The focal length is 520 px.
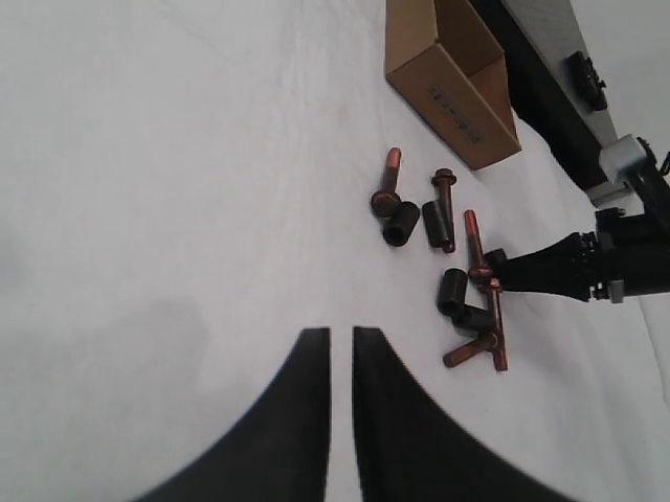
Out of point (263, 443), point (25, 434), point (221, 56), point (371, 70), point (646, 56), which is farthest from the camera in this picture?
point (646, 56)

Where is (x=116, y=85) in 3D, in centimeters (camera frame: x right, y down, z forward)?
(-9.1, -5.9, 21.6)

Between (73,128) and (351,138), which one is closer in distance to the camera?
(73,128)

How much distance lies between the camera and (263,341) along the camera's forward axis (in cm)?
22.6

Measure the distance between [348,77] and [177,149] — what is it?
182 millimetres

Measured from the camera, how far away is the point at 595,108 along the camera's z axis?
2.777 feet

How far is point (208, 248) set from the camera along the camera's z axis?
0.727 ft

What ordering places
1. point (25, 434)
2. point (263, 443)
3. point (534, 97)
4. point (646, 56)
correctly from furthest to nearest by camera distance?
point (646, 56) > point (534, 97) > point (25, 434) > point (263, 443)

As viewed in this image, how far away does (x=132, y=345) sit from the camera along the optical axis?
0.592ft

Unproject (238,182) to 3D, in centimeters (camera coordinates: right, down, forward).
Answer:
(-4.7, -2.2, 24.9)

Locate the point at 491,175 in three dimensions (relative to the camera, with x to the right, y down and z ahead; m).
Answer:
(0.162, -0.055, 0.537)

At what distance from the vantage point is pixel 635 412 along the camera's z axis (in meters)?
0.63

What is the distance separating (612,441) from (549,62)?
1.545 ft

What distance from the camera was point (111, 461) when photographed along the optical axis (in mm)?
162

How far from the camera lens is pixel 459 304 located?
0.35 m

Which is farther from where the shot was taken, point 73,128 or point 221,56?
point 221,56

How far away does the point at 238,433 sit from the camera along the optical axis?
0.07 m

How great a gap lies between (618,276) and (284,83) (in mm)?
254

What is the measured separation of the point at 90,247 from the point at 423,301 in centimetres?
22.0

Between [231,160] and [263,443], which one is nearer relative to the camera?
[263,443]

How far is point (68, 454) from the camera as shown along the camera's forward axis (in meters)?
0.15

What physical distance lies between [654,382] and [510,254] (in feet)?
1.40

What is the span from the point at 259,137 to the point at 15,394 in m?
0.17
